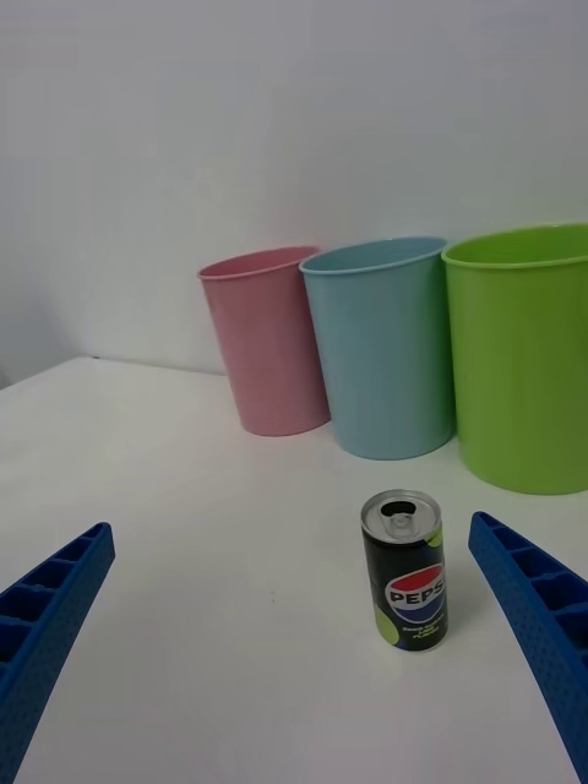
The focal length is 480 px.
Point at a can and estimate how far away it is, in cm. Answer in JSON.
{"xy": [406, 570], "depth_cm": 30.1}
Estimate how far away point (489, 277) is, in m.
0.388
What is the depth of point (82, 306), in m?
1.084
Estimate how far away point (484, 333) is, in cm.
41.7
